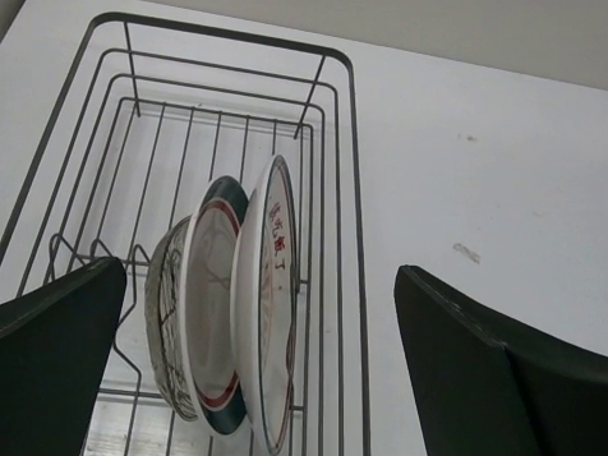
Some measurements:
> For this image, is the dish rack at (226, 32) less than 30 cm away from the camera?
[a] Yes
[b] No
[b] No
